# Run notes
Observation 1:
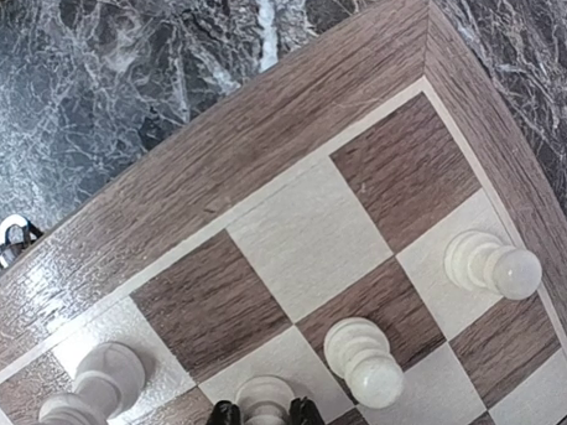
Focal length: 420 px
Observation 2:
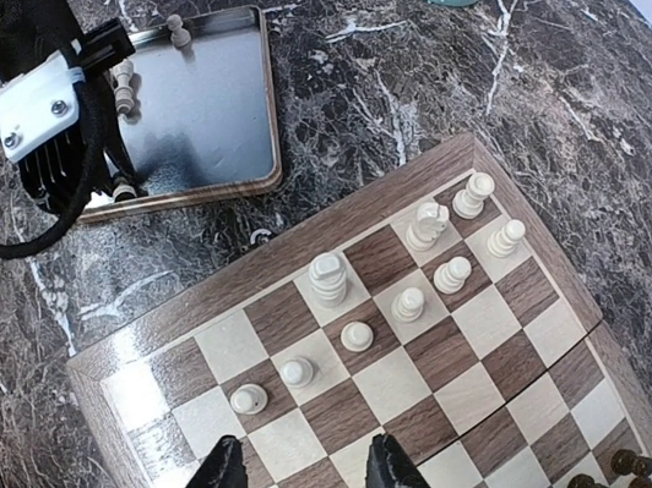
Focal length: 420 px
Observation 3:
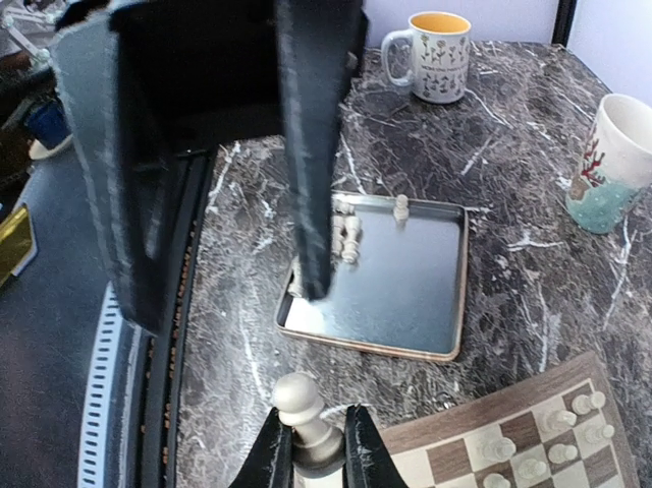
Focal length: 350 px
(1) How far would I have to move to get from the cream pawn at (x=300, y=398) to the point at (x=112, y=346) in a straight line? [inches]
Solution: 14.0
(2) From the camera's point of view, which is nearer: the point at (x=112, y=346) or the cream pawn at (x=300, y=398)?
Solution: cream pawn at (x=300, y=398)
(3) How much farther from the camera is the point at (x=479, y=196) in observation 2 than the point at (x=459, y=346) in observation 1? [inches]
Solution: 3.8
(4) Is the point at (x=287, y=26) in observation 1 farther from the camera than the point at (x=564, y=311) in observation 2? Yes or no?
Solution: no
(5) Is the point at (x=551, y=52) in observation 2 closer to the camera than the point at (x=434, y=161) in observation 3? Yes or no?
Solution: yes
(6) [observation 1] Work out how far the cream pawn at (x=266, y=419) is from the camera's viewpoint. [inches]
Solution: 3.4
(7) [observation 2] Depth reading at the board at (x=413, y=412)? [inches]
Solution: 7.8
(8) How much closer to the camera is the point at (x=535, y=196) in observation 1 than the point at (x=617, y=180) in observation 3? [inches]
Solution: 5.4
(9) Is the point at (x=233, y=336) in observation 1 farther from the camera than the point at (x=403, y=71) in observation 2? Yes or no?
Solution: no
